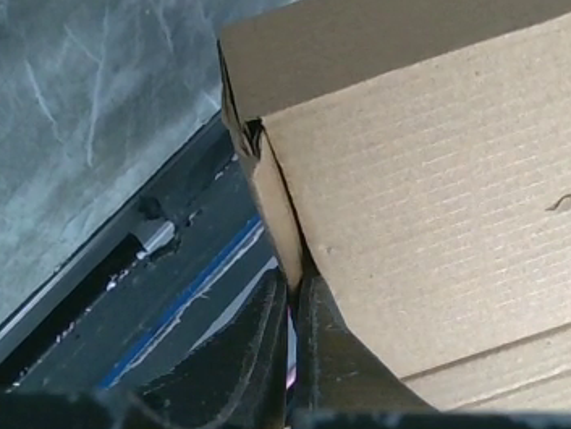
1. ok so point (180, 152) and point (16, 214), which one is further away from the camera in this shot
point (180, 152)
2. Ranking point (49, 280) and point (440, 26) by distance from the camera, which comes out farther?
point (49, 280)
3. I need to know: is point (172, 107) over 5 inches from the camera?
yes
4. Estimate depth: point (298, 216). (in inches)
5.7 inches
